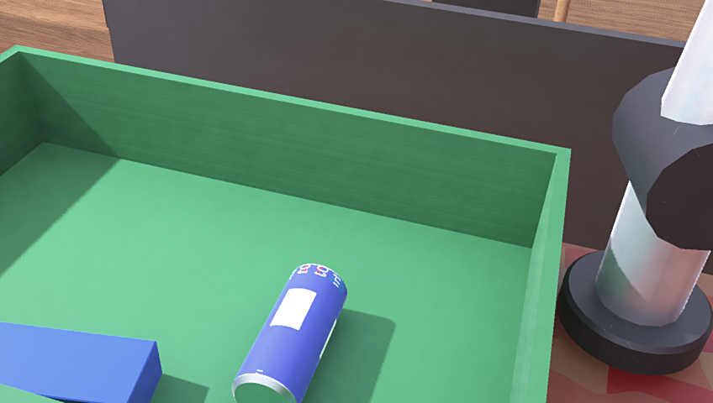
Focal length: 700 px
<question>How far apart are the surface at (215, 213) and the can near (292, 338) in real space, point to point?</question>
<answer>roughly 0.241 m</answer>
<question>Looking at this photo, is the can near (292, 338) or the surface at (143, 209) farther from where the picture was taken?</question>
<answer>The surface at (143, 209) is further away.</answer>
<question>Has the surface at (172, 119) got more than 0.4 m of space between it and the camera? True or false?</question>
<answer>True</answer>
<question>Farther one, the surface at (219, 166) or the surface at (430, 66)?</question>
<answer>It would be the surface at (430, 66).</answer>
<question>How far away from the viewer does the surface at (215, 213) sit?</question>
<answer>Its depth is about 0.742 m.</answer>
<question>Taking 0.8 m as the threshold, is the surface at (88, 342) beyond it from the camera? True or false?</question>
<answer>False</answer>
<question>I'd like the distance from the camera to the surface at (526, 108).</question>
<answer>Estimated at 0.954 m.</answer>
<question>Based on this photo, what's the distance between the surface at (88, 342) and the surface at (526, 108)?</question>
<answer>Best guess: 0.643 m.</answer>
